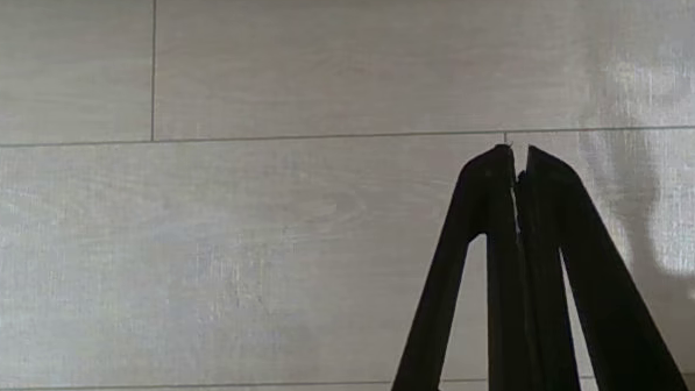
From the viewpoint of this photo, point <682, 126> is 58.3 cm away.
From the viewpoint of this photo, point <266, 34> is 64.2 cm away.
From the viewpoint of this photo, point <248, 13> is 64.6 cm away.
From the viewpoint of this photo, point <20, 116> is 66.6 cm away.
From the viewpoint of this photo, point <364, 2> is 63.2 cm away.
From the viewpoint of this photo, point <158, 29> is 65.6 cm away.
